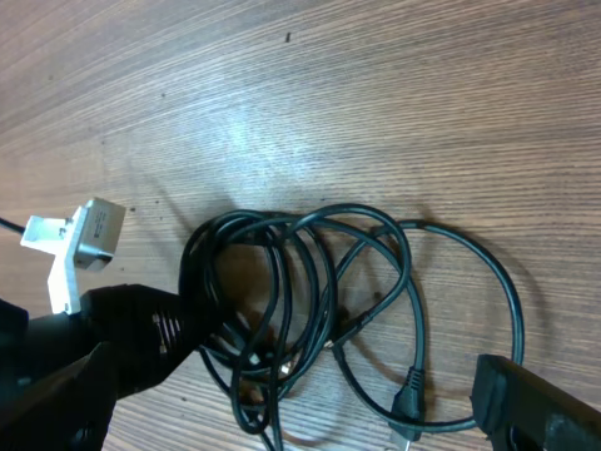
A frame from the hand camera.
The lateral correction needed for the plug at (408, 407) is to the right.
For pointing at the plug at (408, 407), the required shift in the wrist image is down.
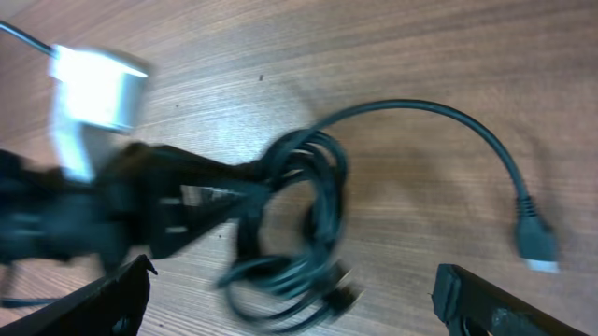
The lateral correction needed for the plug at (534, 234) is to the right.
